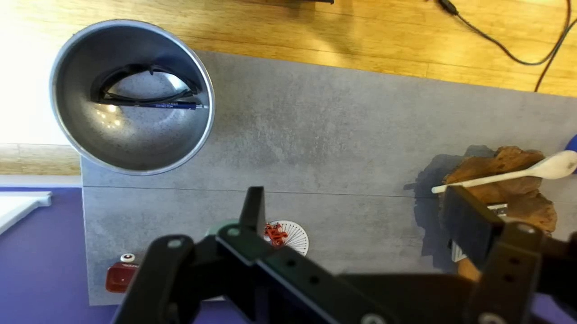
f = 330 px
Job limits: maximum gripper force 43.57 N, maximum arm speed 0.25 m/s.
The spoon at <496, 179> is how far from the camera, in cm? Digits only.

61.3

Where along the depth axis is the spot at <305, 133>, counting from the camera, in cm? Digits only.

56.5

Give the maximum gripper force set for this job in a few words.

43.57 N

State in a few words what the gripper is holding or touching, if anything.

Nothing that can be clearly seen

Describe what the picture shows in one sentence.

A black robotic gripper is over a grey surface with a metal bowl holding dark items, a wooden spoon lying on a rough brown object, and a few small red and white items, with yellowish wood flooring and a black cable along the top.

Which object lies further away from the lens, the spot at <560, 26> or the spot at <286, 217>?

spot at <560, 26>

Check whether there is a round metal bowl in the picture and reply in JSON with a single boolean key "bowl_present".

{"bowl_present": true}

